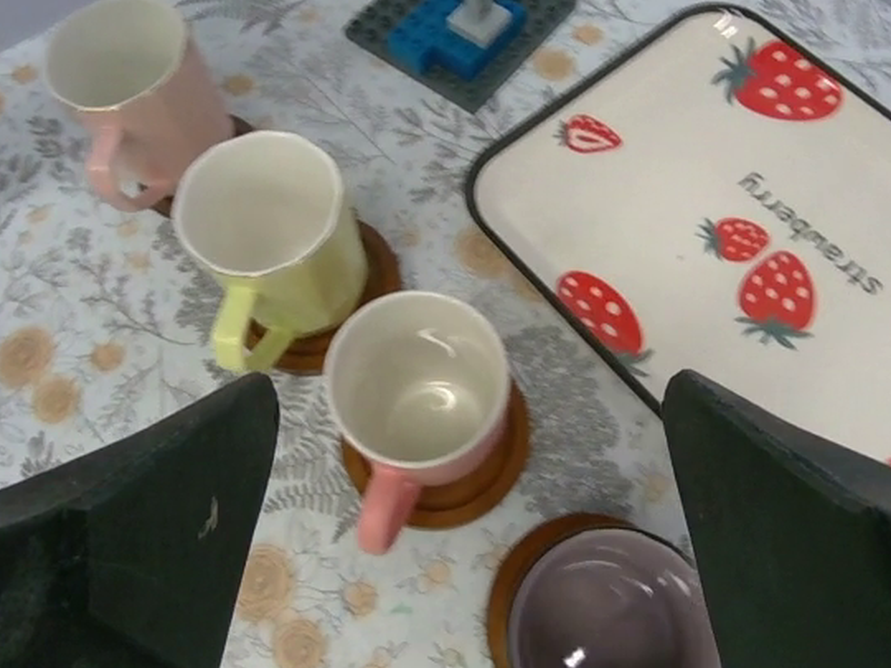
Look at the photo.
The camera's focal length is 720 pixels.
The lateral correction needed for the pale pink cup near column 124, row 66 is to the left.
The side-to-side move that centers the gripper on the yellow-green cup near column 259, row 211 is 11 centimetres to the left.
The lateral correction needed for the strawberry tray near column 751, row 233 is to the right.
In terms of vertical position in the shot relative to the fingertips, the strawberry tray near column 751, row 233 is further up.
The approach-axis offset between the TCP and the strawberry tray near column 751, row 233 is 25 centimetres.
